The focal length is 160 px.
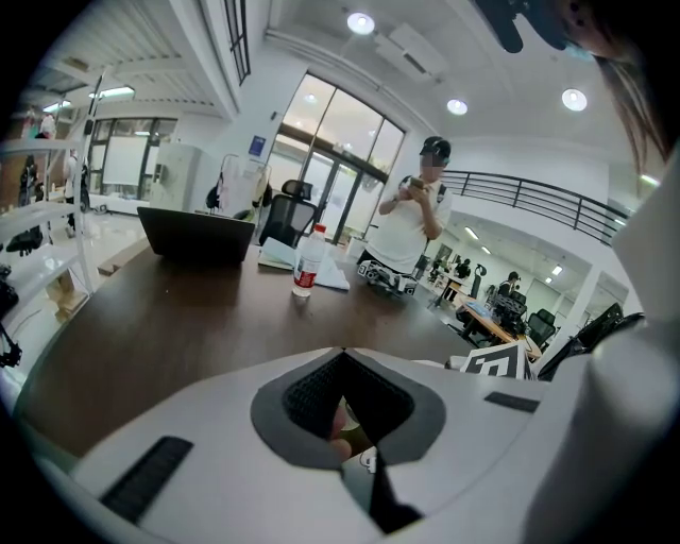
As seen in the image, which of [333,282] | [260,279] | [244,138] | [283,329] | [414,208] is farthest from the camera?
[244,138]

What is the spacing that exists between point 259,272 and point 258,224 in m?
3.33

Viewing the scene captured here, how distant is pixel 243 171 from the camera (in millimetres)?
2656

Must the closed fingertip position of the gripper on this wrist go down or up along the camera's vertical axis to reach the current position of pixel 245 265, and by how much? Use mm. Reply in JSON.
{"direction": "up", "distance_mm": 66}

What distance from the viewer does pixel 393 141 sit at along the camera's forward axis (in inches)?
159.60

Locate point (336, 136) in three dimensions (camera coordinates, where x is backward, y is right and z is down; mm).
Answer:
(-3518, -157, -3479)

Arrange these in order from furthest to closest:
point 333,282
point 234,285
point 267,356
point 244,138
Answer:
point 244,138 > point 333,282 > point 234,285 > point 267,356

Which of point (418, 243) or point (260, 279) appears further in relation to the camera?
point (418, 243)

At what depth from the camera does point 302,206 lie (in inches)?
56.33

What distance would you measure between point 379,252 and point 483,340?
254.4 cm

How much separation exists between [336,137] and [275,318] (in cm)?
478.0

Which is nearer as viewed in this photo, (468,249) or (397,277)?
(397,277)

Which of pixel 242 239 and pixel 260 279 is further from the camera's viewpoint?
pixel 260 279

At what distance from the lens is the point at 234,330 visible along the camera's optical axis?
27.8 cm

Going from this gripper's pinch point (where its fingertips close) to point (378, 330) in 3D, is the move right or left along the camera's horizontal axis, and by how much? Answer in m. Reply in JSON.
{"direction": "right", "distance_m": 0.102}

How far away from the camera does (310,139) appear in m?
3.34

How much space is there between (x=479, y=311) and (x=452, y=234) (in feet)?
17.49

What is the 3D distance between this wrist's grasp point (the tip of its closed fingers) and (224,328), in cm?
30.3

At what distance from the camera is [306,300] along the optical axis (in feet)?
1.56

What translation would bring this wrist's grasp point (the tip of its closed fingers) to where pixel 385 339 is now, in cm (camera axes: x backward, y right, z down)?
(-32.0, 11.5, 15.0)

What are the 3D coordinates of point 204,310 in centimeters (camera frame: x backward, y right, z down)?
(-28.4, -30.3, 9.3)

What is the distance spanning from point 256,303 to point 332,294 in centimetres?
26.0

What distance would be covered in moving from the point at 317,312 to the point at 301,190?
53.34 inches

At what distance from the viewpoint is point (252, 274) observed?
485mm

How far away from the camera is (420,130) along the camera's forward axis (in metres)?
3.82

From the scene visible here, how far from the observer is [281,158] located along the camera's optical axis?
10.829 feet

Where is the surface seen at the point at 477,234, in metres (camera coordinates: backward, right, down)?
(-4.114, 4.250, -1.083)
